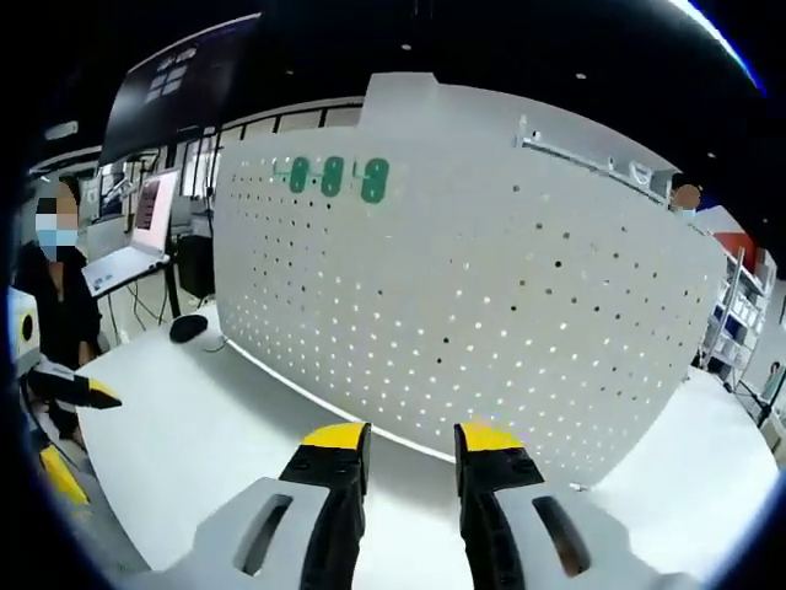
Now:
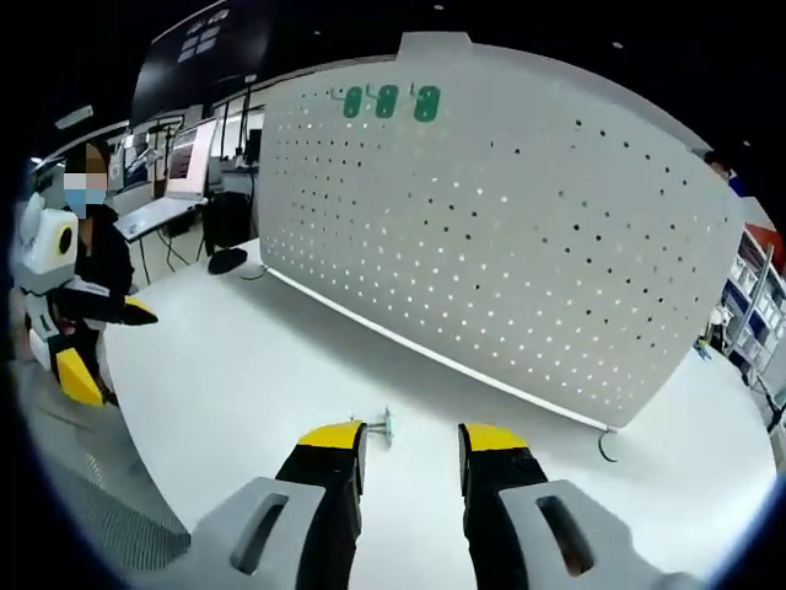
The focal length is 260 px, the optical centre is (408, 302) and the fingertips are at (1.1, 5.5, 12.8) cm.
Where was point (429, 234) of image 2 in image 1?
[384, 305]
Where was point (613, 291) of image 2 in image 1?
[590, 354]
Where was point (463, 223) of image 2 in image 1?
[421, 293]
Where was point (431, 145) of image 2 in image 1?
[379, 229]
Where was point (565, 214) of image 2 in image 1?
[536, 282]
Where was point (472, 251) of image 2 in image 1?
[431, 324]
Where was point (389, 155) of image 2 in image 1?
[336, 239]
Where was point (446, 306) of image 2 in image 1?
[407, 381]
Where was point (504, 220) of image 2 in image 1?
[464, 288]
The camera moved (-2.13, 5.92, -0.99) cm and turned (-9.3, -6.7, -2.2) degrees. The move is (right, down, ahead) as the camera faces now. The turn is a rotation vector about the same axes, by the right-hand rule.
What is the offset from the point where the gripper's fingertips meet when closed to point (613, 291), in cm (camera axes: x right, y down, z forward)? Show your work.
Match in image 1: (590, 354)
Lens distortion: too large to triangulate
Depth ≈ 20.9 cm
Right of the camera ≈ 21.3 cm
Down from the camera ≈ -1.1 cm
Offset = (right, down, depth) − fingertips = (21.3, -1.1, 20.9) − (1.1, 5.5, 12.8) = (20.2, -6.6, 8.1) cm
Between the fingers? no
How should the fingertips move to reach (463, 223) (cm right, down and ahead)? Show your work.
Match in image 1: (421, 293)
Lens distortion: too large to triangulate
Depth ≈ 26.2 cm
Right of the camera ≈ 5.8 cm
Down from the camera ≈ -8.4 cm
Offset = (right, down, depth) − fingertips = (5.8, -8.4, 26.2) − (1.1, 5.5, 12.8) = (4.7, -13.9, 13.4) cm
Between the fingers? no
